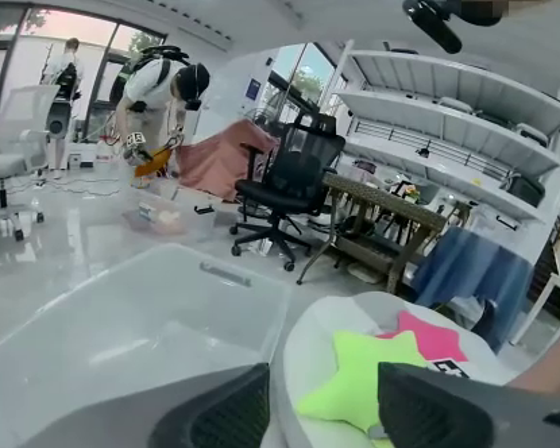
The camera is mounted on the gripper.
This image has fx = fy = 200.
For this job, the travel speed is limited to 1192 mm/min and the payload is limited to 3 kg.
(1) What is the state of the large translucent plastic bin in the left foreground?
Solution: Open and empty.
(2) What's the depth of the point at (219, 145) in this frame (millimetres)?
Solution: 1523
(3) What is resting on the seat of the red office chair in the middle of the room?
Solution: The office chair in the middle of the room is black, not red, and its seat appears empty.
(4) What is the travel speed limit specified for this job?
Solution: The travel speed limit is 1192 mm/min.
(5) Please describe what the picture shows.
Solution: The picture shows a bright indoor workspace seen past dark gripper jaws, with star-shaped soft items in a white container, a translucent bin beside it, and people, chairs, a table and shelving in the background.
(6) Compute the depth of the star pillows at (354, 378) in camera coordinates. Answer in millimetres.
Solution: 324
